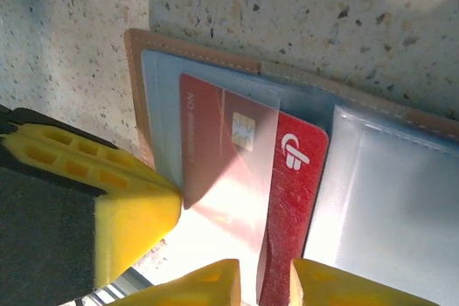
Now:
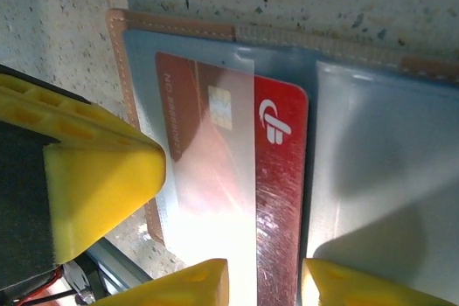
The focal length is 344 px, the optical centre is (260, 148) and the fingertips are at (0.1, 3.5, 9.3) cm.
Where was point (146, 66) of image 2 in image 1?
[167, 83]
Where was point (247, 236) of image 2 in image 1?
[255, 242]
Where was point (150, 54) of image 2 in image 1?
[174, 75]
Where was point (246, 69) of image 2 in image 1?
[272, 104]
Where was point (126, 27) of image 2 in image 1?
[147, 48]
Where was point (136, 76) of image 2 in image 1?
[153, 90]
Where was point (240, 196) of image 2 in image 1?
[253, 206]
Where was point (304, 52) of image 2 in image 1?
[323, 93]
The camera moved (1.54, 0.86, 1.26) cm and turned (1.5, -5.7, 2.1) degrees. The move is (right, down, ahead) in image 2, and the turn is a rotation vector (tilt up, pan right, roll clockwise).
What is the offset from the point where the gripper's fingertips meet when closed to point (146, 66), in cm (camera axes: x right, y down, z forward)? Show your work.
Match in image 1: (167, 83)
Lens distortion: small
With the camera's turn undone = (167, 83) rotated by (-1.5, 5.7, -2.1) degrees = (201, 96)
Shift in x = 201 - 146 = 55 px
Pixels from centre = 201 - 260 = -59 px
Depth = (focal length * move right - pixels from centre * move ahead) / shift = (344 * 1.54 - (-59) * 1.26) / 55 = (529.76 - (-74.34)) / 55 = 604.1 / 55 = 11.0 cm
Right of the camera = (x - centre x) * depth / focal length = (146 - 260) * 11.0 / 344 = -3.6 cm
Down from the camera = (y - centre y) * depth / focal length = (66 - 148) * 11.0 / 344 = -2.6 cm
From the fingertips = (right, down, depth) - fingertips = (-3.6, -2.6, 11.0) - (0.1, 3.5, 9.3) = (-3.7, -6.1, 1.7) cm
Is that point where the fingertips would close? no
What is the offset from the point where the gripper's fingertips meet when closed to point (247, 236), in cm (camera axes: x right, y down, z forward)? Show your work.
Match in image 1: (255, 242)
Lens distortion: small
With the camera's turn undone = (255, 242) rotated by (-1.5, 5.7, -2.1) degrees = (293, 252)
Shift in x = 293 - 247 = 46 px
Pixels from centre = 293 - 260 = 33 px
Depth = (focal length * move right - pixels from centre * move ahead) / shift = (344 * 1.54 - 33 * 1.26) / 46 = (529.76 - 41.58) / 46 = 488.18 / 46 = 10.6 cm
Right of the camera = (x - centre x) * depth / focal length = (247 - 260) * 10.6 / 344 = -0.4 cm
Down from the camera = (y - centre y) * depth / focal length = (236 - 148) * 10.6 / 344 = 2.7 cm
From the fingertips = (right, down, depth) - fingertips = (-0.4, 2.7, 10.6) - (0.1, 3.5, 9.3) = (-0.5, -0.8, 1.3) cm
Is that point where the fingertips would close? maybe
